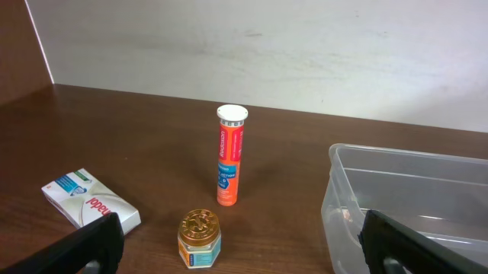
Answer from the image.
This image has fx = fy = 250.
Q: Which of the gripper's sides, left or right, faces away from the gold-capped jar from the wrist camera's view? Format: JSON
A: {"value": "right"}
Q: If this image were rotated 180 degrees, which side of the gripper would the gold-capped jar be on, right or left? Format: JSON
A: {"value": "right"}
